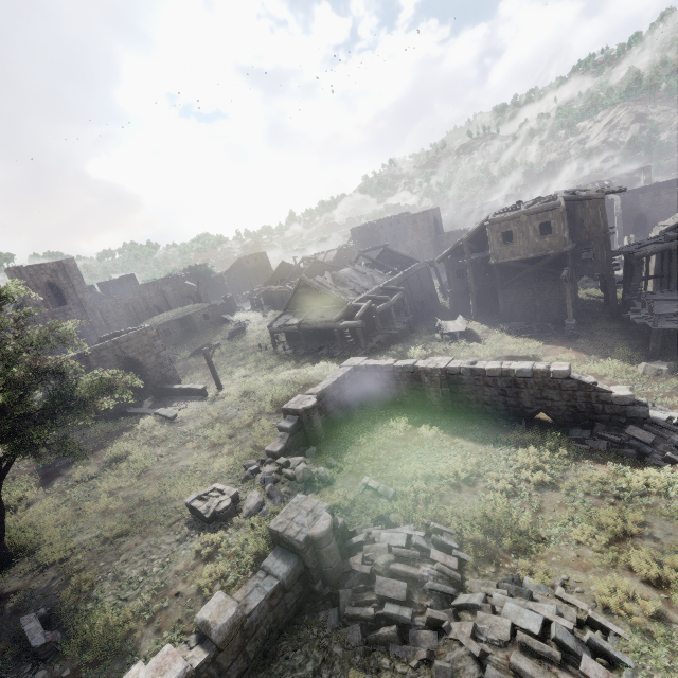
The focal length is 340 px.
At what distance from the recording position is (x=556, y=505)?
396 inches

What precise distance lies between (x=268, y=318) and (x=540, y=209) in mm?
32845

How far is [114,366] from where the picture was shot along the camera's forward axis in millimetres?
23094

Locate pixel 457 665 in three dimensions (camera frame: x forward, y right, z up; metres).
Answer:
(6.36, 2.22, -6.13)

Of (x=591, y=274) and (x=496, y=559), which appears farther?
(x=591, y=274)

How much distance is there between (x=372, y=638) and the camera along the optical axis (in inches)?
292

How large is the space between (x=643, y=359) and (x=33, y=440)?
1052 inches

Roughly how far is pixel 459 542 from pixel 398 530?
1712mm

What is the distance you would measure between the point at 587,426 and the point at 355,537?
1004 centimetres

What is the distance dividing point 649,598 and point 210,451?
16.2 m

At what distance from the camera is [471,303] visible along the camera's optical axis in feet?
97.0

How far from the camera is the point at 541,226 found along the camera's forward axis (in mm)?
30891

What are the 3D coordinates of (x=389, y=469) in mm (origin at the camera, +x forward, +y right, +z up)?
(13031, 1934, -5029)

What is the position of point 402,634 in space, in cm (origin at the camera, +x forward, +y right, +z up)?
(741, 138, -645)

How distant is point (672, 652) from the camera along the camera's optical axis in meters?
5.96

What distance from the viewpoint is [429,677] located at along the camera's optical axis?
21.4ft

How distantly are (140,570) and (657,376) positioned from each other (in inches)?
892

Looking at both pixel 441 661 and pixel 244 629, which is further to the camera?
pixel 244 629

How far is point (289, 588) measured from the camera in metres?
8.06

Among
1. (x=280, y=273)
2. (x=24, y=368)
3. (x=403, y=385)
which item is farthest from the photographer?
(x=280, y=273)

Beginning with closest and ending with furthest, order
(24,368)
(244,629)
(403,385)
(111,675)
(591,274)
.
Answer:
1. (244,629)
2. (111,675)
3. (24,368)
4. (403,385)
5. (591,274)

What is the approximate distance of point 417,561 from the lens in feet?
28.3

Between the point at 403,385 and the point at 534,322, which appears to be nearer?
the point at 403,385
